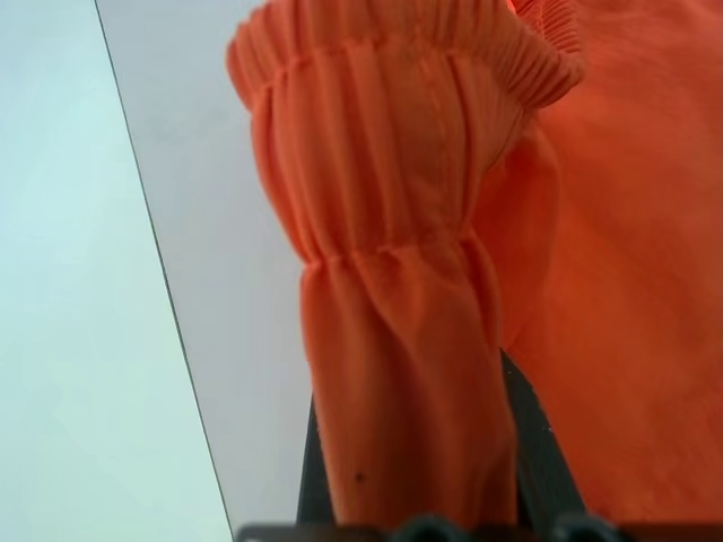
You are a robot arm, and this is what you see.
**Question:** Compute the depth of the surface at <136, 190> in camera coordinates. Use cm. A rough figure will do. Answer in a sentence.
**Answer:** Along the camera's viewing axis, the surface at <136, 190> is 32 centimetres out.

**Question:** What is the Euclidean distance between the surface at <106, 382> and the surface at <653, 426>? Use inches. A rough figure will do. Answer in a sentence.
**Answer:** The straight-line distance between the surface at <106, 382> and the surface at <653, 426> is 12 inches.

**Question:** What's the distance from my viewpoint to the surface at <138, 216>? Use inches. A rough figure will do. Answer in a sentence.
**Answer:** The surface at <138, 216> is at a depth of 12 inches.

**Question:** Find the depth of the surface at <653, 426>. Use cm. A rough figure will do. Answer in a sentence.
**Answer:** Looking through the camera, the surface at <653, 426> is about 14 centimetres away.

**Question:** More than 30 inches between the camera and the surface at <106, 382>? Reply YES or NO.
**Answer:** NO.

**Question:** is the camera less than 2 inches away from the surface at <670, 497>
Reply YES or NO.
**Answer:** NO.

